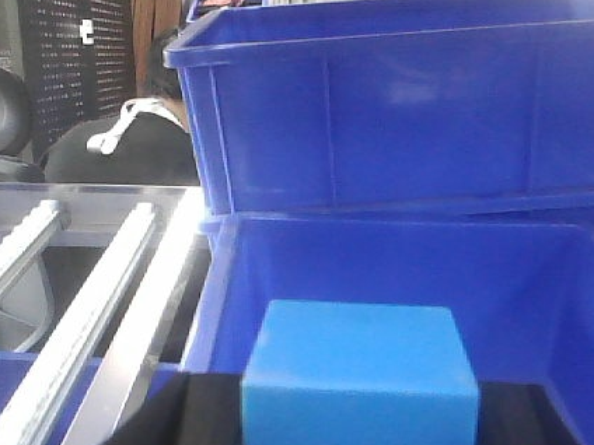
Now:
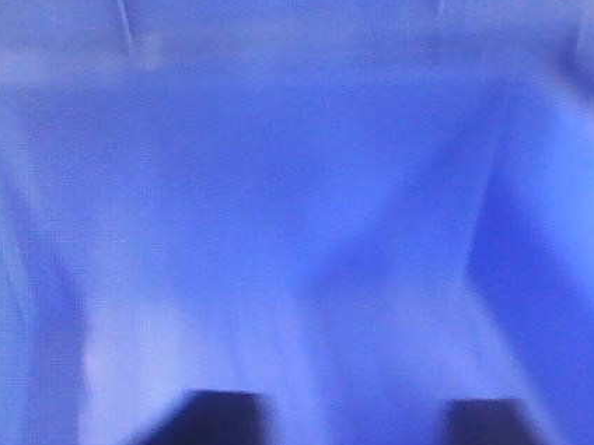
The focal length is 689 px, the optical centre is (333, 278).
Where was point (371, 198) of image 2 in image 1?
[479, 307]
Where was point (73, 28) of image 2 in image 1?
[304, 192]
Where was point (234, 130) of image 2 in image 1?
[391, 255]
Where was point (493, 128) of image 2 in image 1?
[567, 265]
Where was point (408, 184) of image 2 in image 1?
[505, 299]
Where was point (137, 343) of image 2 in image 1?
hidden
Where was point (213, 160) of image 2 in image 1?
[376, 273]
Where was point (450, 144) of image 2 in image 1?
[536, 274]
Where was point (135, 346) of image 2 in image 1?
hidden
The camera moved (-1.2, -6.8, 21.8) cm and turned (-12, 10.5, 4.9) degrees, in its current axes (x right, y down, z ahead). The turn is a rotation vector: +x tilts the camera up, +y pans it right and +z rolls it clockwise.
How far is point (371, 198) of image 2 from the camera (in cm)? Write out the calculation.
In image 1: (479, 307)
Lens distortion: small
Corrected for the turn = (479, 307) rotated by (12, -10.5, -4.9) degrees = (347, 155)
Disparity in y = 155 − 198 = -43 px
Pixels from centre = 155 − 278 = -123 px
Depth = (focal length × move down − pixels from centre × move ahead) ÷ disparity = (689 × (-6.8) − (-123) × 21.8) ÷ (-43) = (-4685.2 − (-2681.4)) ÷ (-43) = -2003.8 ÷ (-43) = 46.6 cm
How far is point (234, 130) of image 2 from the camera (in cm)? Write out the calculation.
In image 1: (391, 255)
Lens distortion: small
Corrected for the turn = (391, 255) rotated by (12, -10.5, -4.9) degrees = (255, 107)
Disparity in y = 107 − 130 = -23 px
Pixels from centre = 107 − 278 = -171 px
Depth = (focal length × move down − pixels from centre × move ahead) ÷ disparity = (689 × (-6.8) − (-171) × 21.8) ÷ (-23) = (-4685.2 − (-3727.8)) ÷ (-23) = -957.4 ÷ (-23) = 41.6 cm
